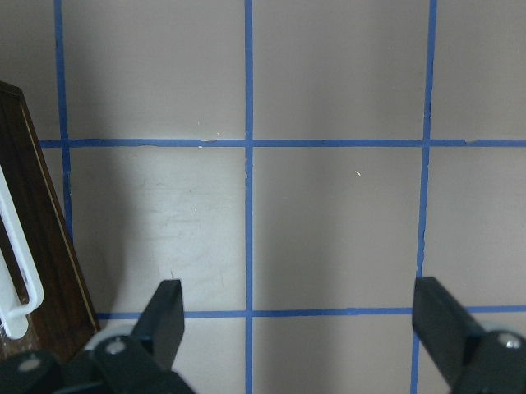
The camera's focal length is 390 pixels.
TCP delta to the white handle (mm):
left: 246, then down: 103, then forward: 163
